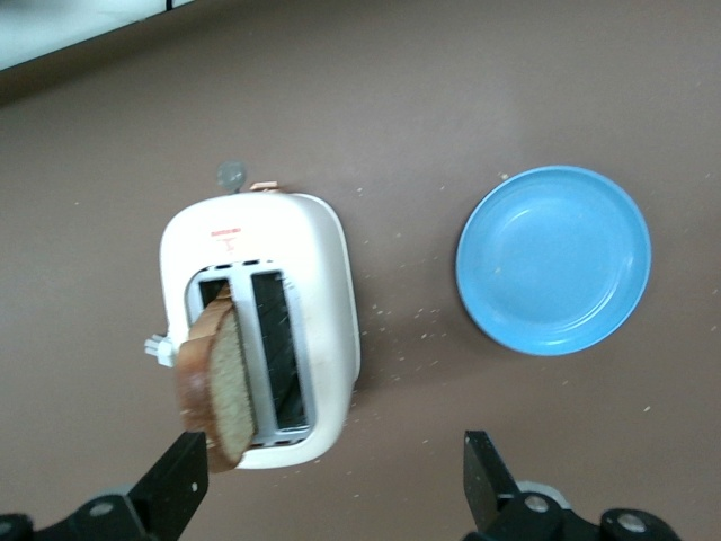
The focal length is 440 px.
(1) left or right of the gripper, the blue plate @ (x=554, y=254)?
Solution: right
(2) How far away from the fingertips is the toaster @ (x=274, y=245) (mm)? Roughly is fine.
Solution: 189
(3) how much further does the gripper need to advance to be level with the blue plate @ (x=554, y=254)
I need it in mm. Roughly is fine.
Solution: 310
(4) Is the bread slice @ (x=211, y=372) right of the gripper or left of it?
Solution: left
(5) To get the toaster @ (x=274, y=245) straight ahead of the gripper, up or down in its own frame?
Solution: up
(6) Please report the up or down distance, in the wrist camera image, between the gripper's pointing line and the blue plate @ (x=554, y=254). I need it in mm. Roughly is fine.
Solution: 58 up
